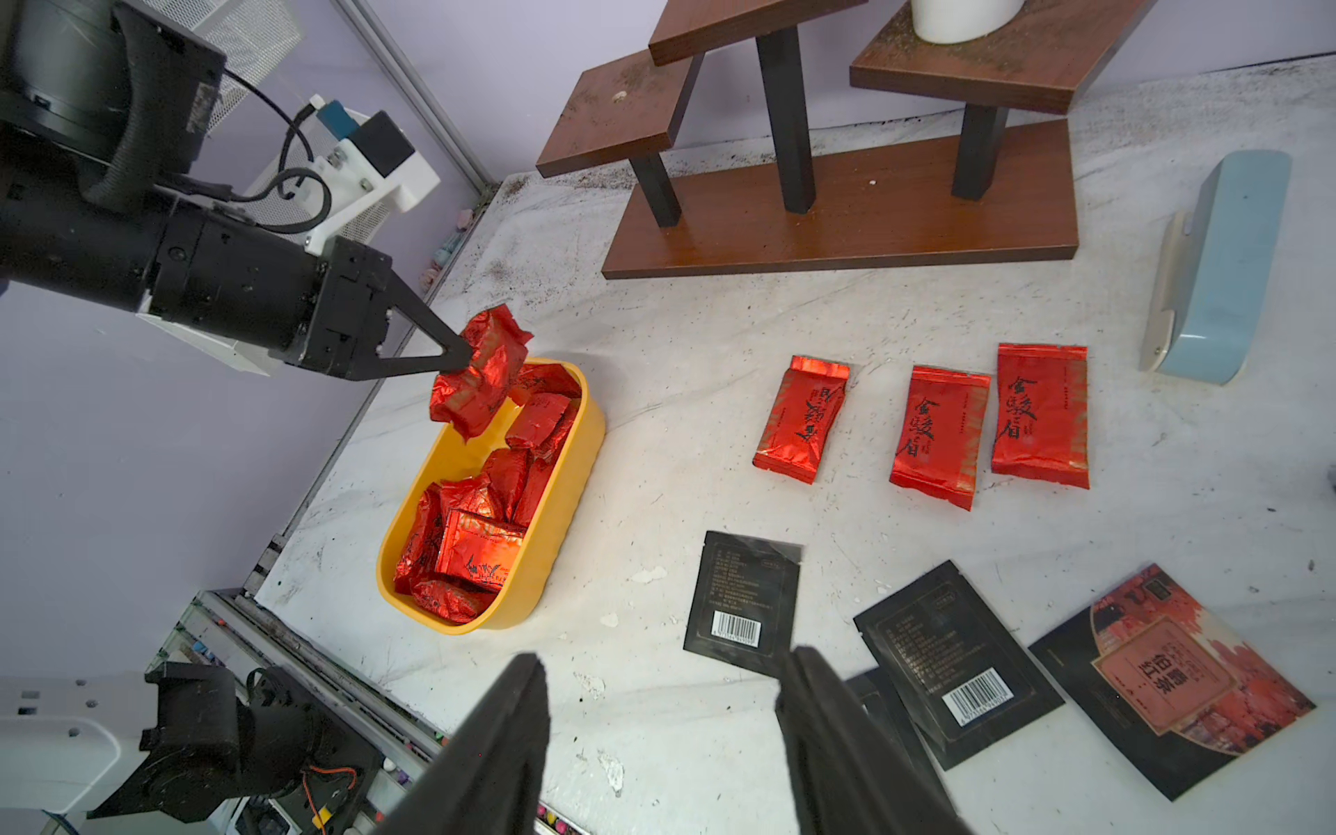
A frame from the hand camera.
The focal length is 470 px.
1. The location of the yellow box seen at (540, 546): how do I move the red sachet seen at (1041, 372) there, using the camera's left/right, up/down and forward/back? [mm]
389 left, 136 down and 54 forward
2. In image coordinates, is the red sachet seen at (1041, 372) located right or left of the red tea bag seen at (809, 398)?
right
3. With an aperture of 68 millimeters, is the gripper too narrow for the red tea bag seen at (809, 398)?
no
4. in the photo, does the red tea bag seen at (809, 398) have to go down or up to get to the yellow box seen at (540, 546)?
down
